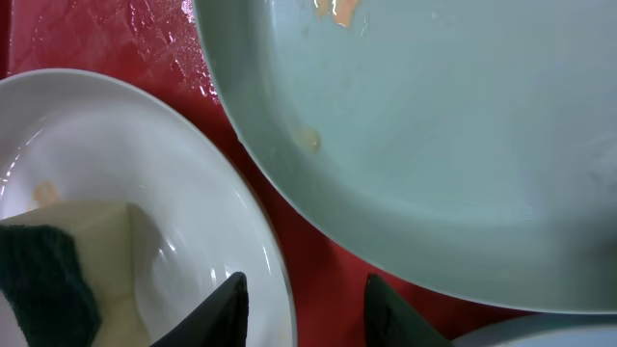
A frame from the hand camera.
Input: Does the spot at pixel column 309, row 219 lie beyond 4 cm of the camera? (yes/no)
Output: yes
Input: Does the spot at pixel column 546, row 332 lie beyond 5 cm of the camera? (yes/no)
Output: yes
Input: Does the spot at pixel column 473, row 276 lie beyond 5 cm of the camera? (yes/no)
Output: yes
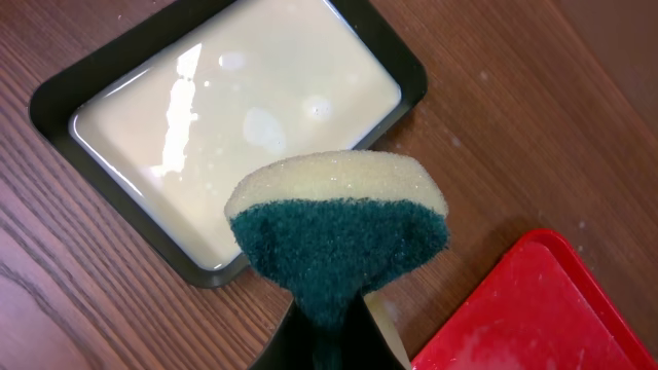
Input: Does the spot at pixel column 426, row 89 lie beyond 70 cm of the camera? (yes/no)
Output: no
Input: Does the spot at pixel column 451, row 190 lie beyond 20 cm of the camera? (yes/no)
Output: yes
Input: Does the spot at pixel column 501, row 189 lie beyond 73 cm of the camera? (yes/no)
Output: no
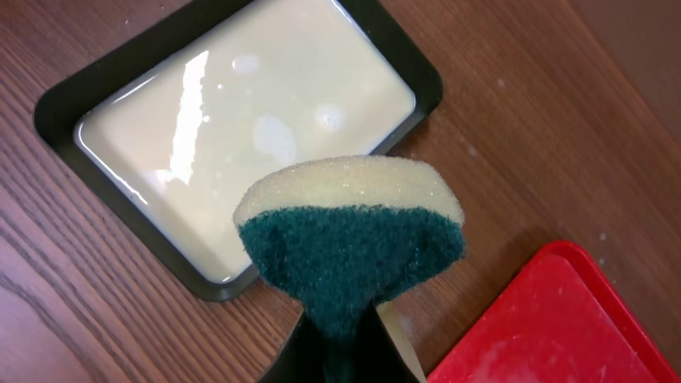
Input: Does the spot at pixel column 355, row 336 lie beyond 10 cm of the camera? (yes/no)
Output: no
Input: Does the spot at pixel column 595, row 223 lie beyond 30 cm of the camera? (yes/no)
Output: yes
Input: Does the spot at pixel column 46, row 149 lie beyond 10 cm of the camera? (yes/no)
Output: yes
